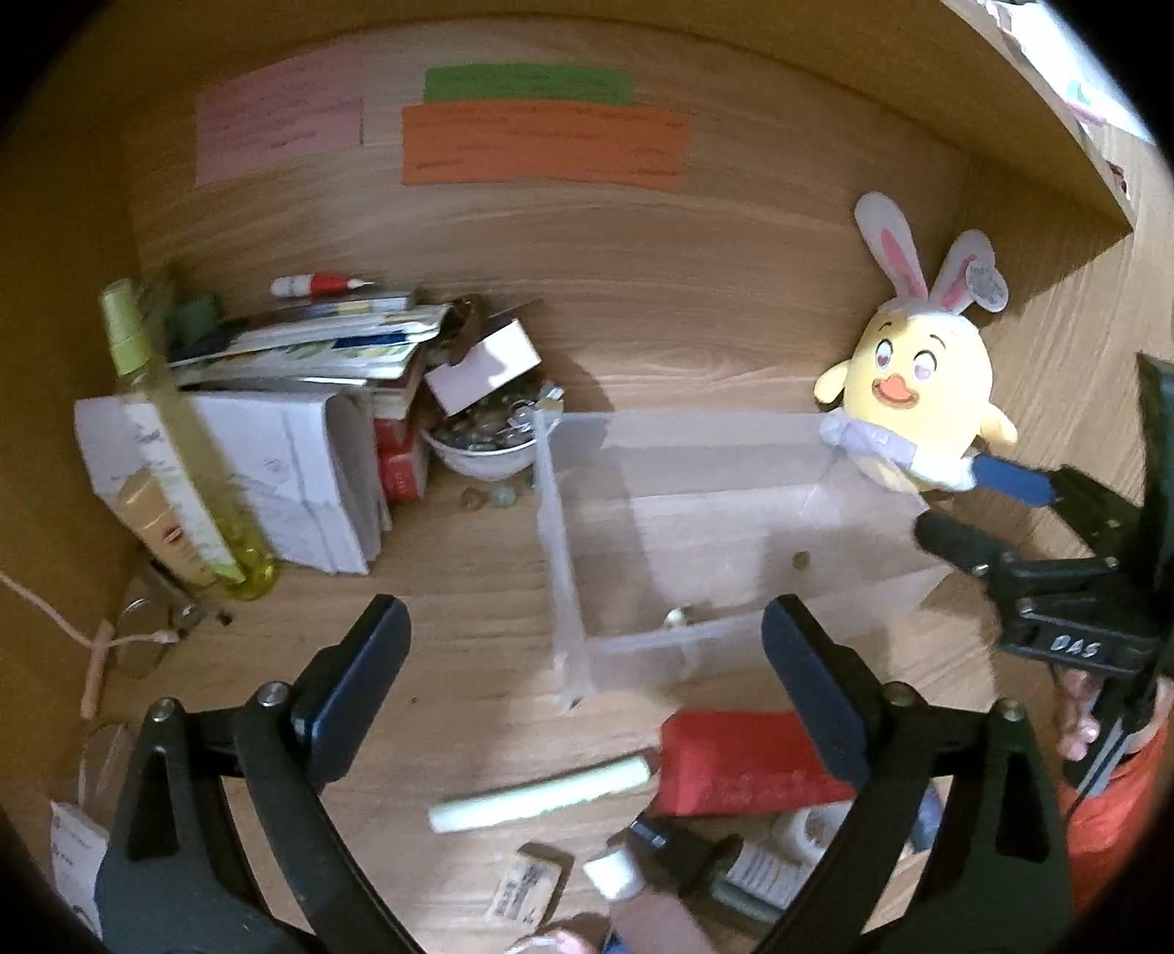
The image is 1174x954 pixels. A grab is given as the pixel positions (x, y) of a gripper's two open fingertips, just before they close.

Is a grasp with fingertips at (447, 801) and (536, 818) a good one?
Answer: No

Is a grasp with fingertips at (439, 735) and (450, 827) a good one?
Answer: No

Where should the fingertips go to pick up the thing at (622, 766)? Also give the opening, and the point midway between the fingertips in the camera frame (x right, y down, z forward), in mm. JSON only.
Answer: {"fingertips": [[529, 766], [552, 833]], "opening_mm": 38, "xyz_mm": [-22, 158, 177]}

